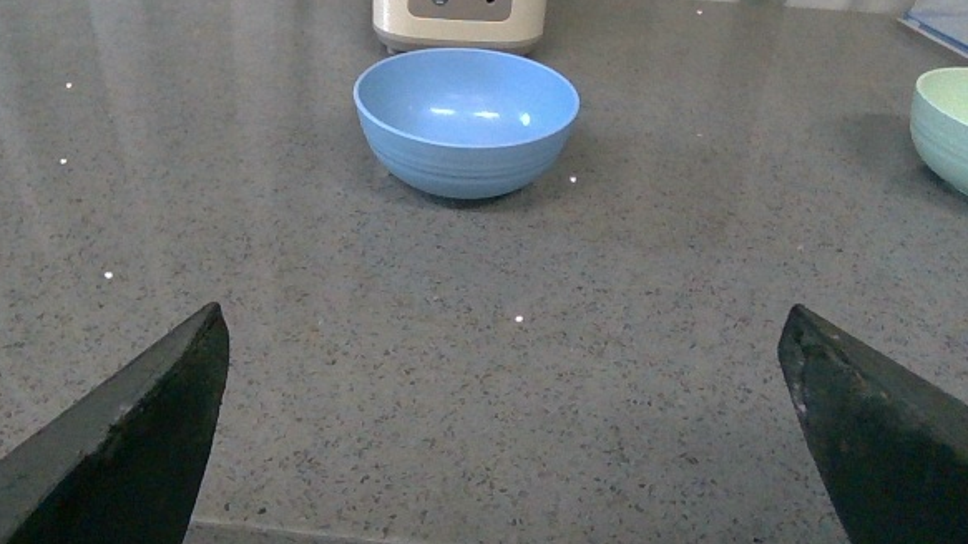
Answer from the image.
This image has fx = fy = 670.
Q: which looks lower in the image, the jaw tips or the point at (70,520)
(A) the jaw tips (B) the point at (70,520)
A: B
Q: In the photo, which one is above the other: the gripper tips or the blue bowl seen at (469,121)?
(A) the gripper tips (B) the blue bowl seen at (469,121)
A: B
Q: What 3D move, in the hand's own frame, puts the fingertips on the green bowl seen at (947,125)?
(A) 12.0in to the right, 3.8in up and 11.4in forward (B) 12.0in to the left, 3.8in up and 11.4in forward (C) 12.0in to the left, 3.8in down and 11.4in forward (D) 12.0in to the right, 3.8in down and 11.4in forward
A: D
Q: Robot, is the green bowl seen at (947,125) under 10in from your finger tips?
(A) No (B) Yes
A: A
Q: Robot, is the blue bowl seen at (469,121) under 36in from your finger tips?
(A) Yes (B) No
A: A
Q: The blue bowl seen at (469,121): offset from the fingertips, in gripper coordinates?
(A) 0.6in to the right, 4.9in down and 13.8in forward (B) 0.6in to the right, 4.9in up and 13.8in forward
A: A
